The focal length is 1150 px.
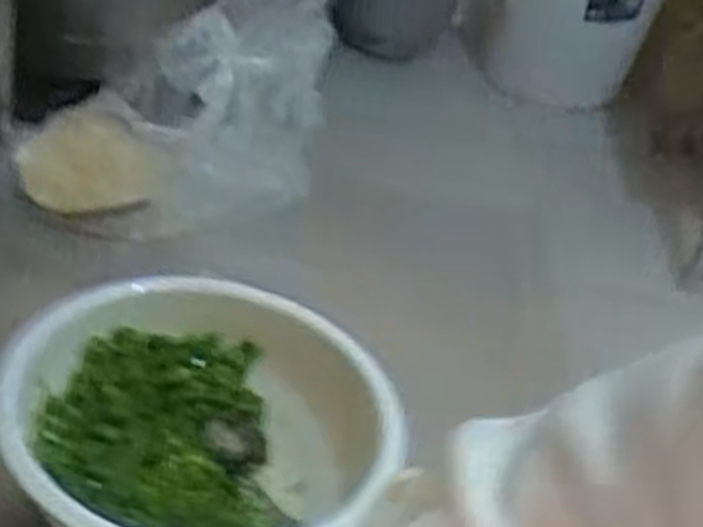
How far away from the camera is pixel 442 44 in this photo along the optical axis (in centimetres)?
245.2

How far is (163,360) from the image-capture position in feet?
2.486

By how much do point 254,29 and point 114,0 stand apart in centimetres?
23.5

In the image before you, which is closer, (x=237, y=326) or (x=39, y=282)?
(x=237, y=326)

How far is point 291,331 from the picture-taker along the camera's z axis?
752 millimetres

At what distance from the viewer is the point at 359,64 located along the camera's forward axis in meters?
2.431

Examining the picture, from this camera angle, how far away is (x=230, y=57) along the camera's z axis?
2.889 ft

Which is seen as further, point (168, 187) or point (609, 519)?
point (168, 187)

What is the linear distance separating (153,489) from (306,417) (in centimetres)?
12.3

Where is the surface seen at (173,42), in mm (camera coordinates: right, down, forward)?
(-134, -167, 866)

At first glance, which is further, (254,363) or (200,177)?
(200,177)

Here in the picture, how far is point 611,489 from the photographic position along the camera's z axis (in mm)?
320

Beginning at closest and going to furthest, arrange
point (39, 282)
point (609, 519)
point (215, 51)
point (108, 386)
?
1. point (609, 519)
2. point (108, 386)
3. point (215, 51)
4. point (39, 282)

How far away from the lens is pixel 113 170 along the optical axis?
914 mm

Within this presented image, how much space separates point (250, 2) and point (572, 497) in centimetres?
61.6

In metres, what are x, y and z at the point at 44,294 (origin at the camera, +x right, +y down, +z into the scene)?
(-0.272, 0.027, 0.998)

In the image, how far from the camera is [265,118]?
91.8 cm

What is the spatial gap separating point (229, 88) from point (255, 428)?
0.281 meters

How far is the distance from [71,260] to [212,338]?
0.251m

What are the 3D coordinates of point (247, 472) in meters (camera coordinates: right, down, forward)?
(-0.066, 0.133, 0.729)

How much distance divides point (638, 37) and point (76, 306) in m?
2.338

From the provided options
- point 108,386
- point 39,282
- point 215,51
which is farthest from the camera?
point 39,282

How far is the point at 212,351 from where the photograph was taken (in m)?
0.768
